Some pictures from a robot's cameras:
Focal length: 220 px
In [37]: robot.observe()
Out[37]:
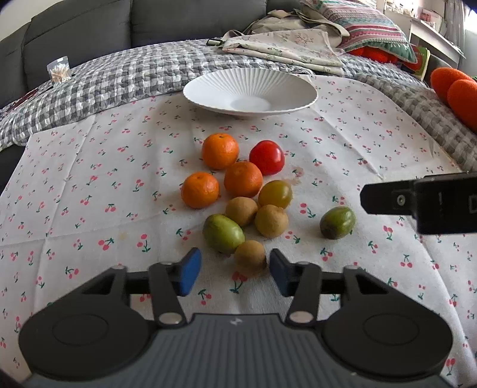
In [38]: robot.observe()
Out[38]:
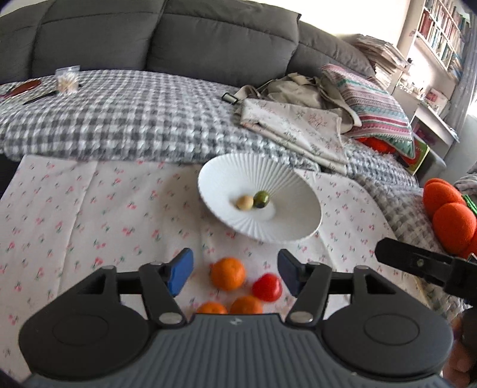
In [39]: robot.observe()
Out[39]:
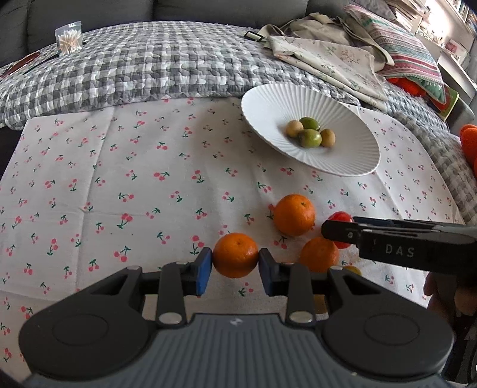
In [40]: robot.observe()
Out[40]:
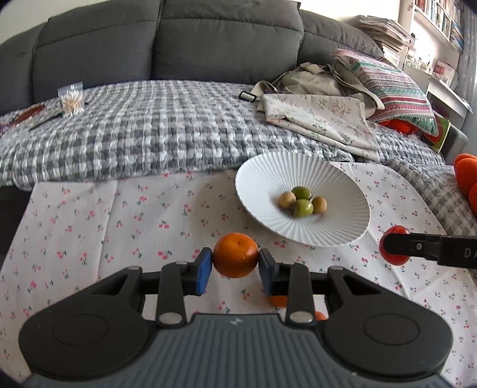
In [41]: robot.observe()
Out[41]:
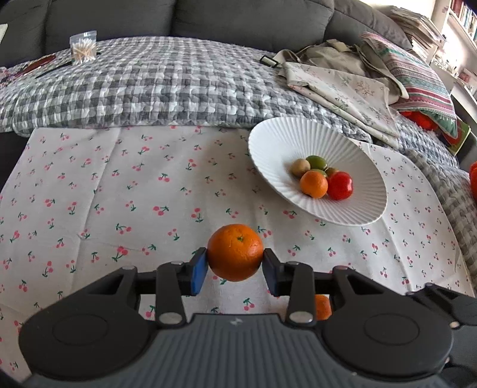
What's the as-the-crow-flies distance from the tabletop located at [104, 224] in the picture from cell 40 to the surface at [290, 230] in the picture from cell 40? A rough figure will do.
The distance of the tabletop located at [104, 224] in the picture from cell 40 from the surface at [290, 230] in the picture from cell 40 is about 26cm.
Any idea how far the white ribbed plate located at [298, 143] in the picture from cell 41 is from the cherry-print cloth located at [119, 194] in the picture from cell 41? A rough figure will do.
The straight-line distance between the white ribbed plate located at [298, 143] in the picture from cell 41 and the cherry-print cloth located at [119, 194] in the picture from cell 41 is 27cm.
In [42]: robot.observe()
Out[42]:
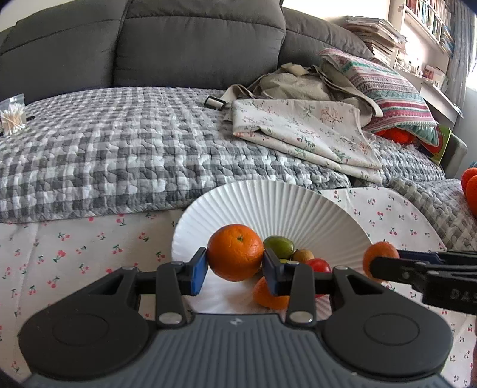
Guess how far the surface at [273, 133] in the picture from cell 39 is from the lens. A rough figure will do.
The surface at [273, 133] in the picture from cell 39 has a depth from the camera of 29cm.
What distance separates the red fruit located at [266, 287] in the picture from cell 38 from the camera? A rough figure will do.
The camera sees the red fruit located at [266, 287] in the picture from cell 38 at a depth of 26cm.
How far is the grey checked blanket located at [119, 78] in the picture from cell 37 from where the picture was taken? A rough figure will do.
From the lens, the grey checked blanket located at [119, 78] in the picture from cell 37 is about 37cm away.
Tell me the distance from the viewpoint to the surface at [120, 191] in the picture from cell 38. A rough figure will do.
The range from the camera to the surface at [120, 191] in the picture from cell 38 is 33cm.
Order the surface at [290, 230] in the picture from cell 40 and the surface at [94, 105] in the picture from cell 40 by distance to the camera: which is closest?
Comparing the surface at [290, 230] in the picture from cell 40 and the surface at [94, 105] in the picture from cell 40, the smaller distance from the camera belongs to the surface at [290, 230] in the picture from cell 40.
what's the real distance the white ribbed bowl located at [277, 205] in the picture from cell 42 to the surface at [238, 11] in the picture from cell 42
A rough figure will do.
In the real scene, the white ribbed bowl located at [277, 205] in the picture from cell 42 and the surface at [238, 11] in the picture from cell 42 are separated by 74cm, point to point.
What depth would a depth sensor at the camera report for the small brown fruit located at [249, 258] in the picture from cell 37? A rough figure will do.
Along the camera's viewing axis, the small brown fruit located at [249, 258] in the picture from cell 37 is 16cm out.
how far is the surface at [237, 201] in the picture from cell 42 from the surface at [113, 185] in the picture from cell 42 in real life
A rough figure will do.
The actual distance between the surface at [113, 185] in the picture from cell 42 and the surface at [237, 201] in the picture from cell 42 is close to 16cm.
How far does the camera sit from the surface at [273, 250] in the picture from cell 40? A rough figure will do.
The z-distance from the camera to the surface at [273, 250] in the picture from cell 40 is 28cm.
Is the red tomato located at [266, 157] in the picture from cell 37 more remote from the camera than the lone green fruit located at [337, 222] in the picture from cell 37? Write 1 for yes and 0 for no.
1
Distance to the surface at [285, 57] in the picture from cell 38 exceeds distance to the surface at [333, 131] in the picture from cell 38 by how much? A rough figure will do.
Compared with the surface at [333, 131] in the picture from cell 38, the surface at [285, 57] in the picture from cell 38 is farther from the lens by 19cm.
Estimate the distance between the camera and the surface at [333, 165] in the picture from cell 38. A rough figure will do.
Relative to the camera, the surface at [333, 165] in the picture from cell 38 sits at a depth of 52cm.
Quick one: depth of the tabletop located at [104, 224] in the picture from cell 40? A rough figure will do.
The depth of the tabletop located at [104, 224] in the picture from cell 40 is 28cm.
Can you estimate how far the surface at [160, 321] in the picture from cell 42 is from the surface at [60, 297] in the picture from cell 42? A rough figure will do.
The surface at [160, 321] in the picture from cell 42 lies at a distance from the surface at [60, 297] in the picture from cell 42 of about 19cm.
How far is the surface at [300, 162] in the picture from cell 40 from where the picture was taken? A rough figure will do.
The camera sees the surface at [300, 162] in the picture from cell 40 at a depth of 40cm.
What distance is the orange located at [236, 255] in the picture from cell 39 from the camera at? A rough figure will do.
Relative to the camera, the orange located at [236, 255] in the picture from cell 39 sits at a depth of 14cm.
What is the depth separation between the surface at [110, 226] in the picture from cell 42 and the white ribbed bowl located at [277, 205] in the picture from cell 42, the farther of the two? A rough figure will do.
Behind the surface at [110, 226] in the picture from cell 42, at a greater camera distance, sits the white ribbed bowl located at [277, 205] in the picture from cell 42, by 4cm.
